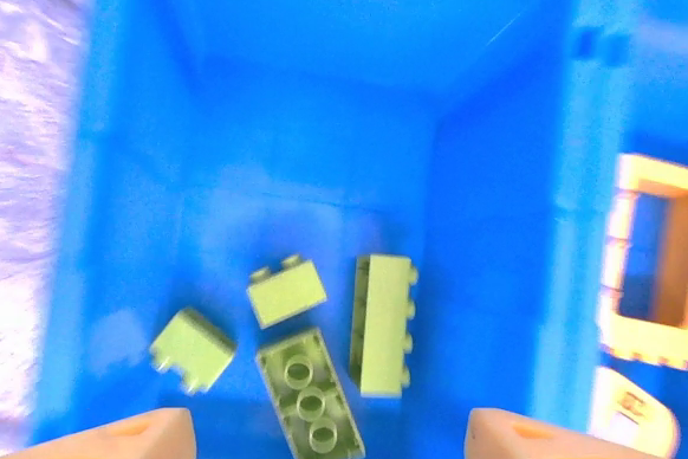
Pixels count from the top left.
the blue bin at 436,120 gripper-relative location (centimetres; count left and down and forward as positive) = -5.7, -3.3, 18.3
required lateral move for the lime green studded lego at 297,368 = left
camera range to the lime green studded lego at 297,368 (centimetres) = 21.7
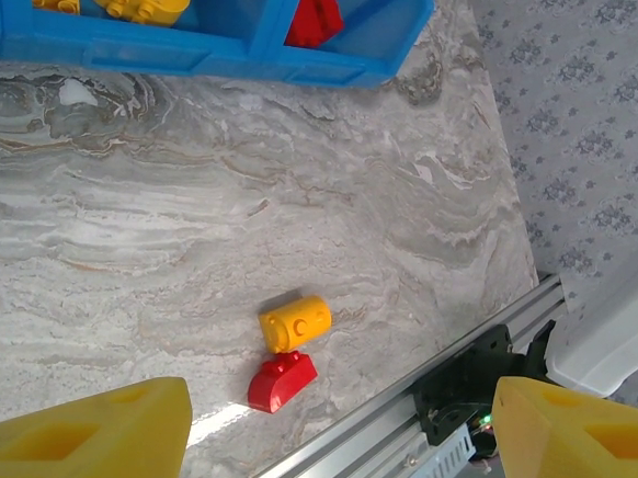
the blue bin at 231,31 gripper-relative location (centimetres; positive means left and down and forward) = 7.9, -7.4, 27.5
required lateral move for the yellow-orange lego at 302,320 = left
camera range to the yellow-orange lego at 302,320 (centimetres) = 33.0
